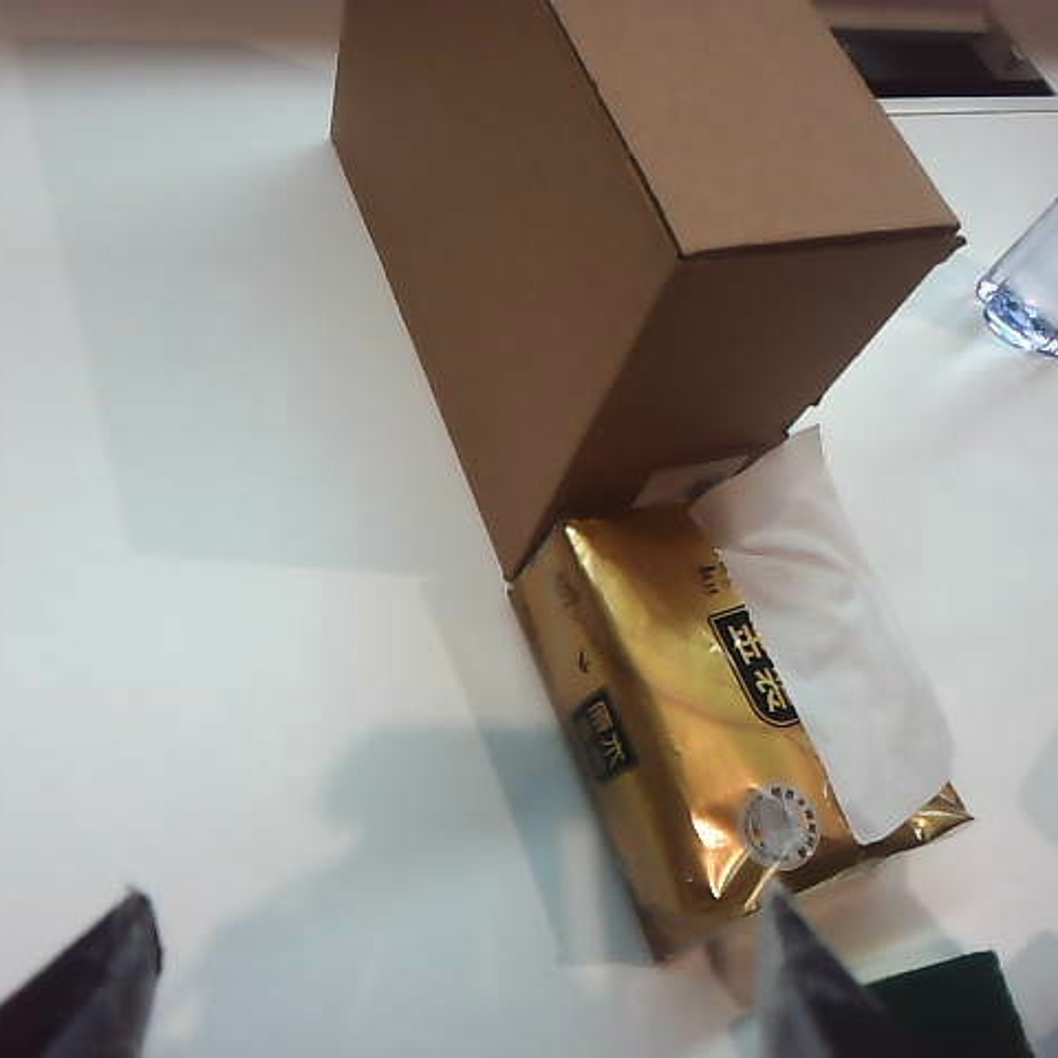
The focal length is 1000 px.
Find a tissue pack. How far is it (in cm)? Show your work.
Pixel: (706, 781)
Edge pixels: (647, 510), (812, 885)
Size in the image = √((812 − 647)² + (885 − 510)²) = 410 px
True size ≈ 12.5 cm
Depth = focal length × true size / size in the image = 1000 × 12.5 / 410 = 30.5 cm
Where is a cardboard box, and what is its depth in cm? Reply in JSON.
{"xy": [649, 214], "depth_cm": 23.9}
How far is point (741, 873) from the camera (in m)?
0.29
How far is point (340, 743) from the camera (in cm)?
32.5
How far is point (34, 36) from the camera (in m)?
0.44
